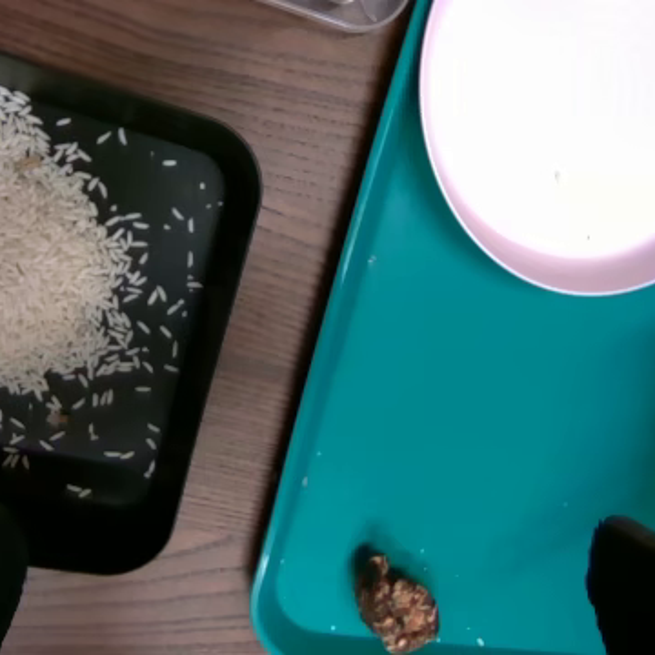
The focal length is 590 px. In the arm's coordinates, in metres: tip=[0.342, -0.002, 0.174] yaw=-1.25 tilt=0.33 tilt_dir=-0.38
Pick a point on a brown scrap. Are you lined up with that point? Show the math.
Brown scrap: pixel (399, 606)
Where the gripper would land: (226, 333)
Gap right in the image ~ 0.082 m
Gap up in the image ~ -0.141 m
Image right, in the arm's axes = (cos(yaw), sin(yaw)) = (cos(-1.25), sin(-1.25)) = (0.315, -0.949)
Image up, in the arm's axes = (-sin(yaw), cos(yaw)) = (0.949, 0.315)
Move = gap right * image right + gap up * image up = 0.082 * (0.315, -0.949) + (-0.141) * (0.949, 0.315) = (-0.108, -0.122) m
Target = tip + move = (0.342, -0.002) + (-0.108, -0.122) = (0.234, -0.124) m
Distance to move = sqrt((-0.108)**2 + (-0.122)**2) = 0.163 m
Lined up (within 0.02 m)? 0.163 >= 0.02, so no
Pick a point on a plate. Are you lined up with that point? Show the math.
Plate: pixel (608, 106)
Where the gripper would land: (226, 333)
Gap right in the image ~ 0.182 m
Gap up in the image ~ 0.100 m
Image right, in the arm's axes = (cos(yaw), sin(yaw)) = (cos(-1.25), sin(-1.25)) = (0.315, -0.949)
Image up, in the arm's axes = (-sin(yaw), cos(yaw)) = (0.949, 0.315)
Move = gap right * image right + gap up * image up = 0.182 * (0.315, -0.949) + 0.100 * (0.949, 0.315) = (0.152, -0.141) m
Target = tip + move = (0.342, -0.002) + (0.152, -0.141) = (0.494, -0.143) m
Distance to move = sqrt(0.152**2 + (-0.141)**2) = 0.207 m
Lined up (within 0.02 m)? 0.207 >= 0.02, so no
